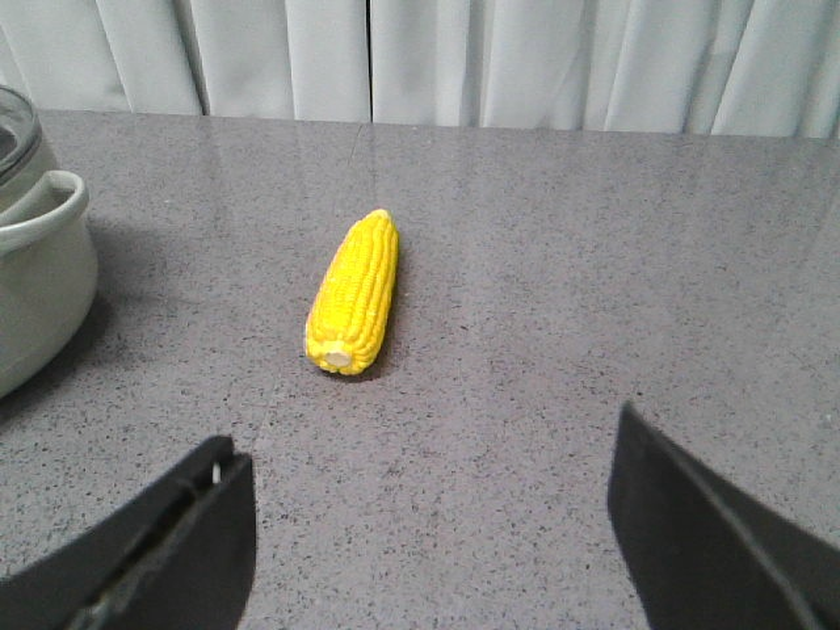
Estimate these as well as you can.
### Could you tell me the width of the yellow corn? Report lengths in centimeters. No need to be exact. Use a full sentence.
Measured across, the yellow corn comes to 5 centimetres.

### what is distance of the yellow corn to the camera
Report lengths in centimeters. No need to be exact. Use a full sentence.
Looking through the camera, the yellow corn is about 41 centimetres away.

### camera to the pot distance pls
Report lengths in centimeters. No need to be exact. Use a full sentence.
Relative to the camera, the pot sits at a depth of 39 centimetres.

